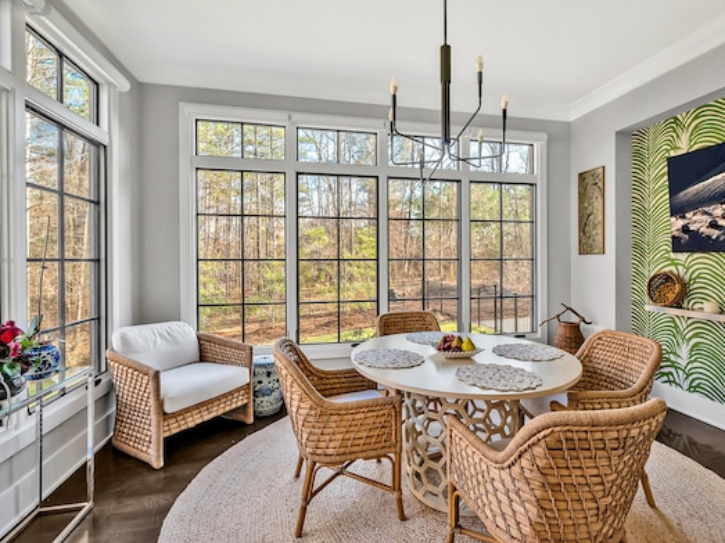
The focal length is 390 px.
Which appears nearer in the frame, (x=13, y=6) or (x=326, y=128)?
(x=13, y=6)

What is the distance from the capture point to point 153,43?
116 inches

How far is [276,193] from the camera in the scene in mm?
3544

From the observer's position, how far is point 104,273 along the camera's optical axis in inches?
116

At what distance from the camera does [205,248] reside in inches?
137

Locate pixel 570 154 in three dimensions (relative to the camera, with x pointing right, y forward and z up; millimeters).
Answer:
(2170, 3928, 1216)

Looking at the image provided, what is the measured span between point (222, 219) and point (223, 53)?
1.28 metres

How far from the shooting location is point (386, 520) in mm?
1832

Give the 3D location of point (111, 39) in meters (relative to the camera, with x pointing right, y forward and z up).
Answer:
(-1.72, 2.87, 1.60)

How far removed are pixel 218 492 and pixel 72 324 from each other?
4.75 ft

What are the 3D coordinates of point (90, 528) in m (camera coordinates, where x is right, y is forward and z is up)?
(-1.24, 1.90, -1.19)

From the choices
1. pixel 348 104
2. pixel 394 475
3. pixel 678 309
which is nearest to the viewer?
pixel 394 475

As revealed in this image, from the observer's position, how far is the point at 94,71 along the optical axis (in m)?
2.75

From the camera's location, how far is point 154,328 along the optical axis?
297cm

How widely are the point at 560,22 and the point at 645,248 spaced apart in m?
2.09

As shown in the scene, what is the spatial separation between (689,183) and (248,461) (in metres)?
3.80

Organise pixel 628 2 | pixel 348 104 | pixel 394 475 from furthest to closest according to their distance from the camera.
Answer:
pixel 348 104 > pixel 628 2 > pixel 394 475

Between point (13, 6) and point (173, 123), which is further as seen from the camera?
point (173, 123)

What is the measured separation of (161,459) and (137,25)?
278 cm

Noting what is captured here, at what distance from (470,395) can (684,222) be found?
2.75 metres

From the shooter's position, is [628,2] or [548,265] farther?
[548,265]

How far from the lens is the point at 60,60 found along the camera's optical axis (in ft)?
8.32

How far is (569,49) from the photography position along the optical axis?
282 cm
